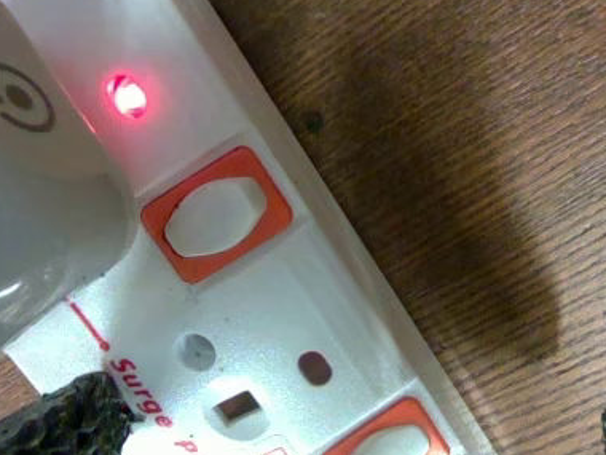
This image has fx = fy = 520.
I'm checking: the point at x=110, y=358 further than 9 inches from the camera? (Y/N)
N
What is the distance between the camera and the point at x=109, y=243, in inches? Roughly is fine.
Its depth is about 3 inches.
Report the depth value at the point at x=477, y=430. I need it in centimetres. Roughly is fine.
Maybe 11 centimetres.
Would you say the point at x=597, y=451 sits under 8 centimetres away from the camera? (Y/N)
N
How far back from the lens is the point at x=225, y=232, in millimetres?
About 89 millimetres from the camera.
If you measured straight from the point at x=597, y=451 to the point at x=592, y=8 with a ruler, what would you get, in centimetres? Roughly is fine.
Around 10 centimetres, point to point.
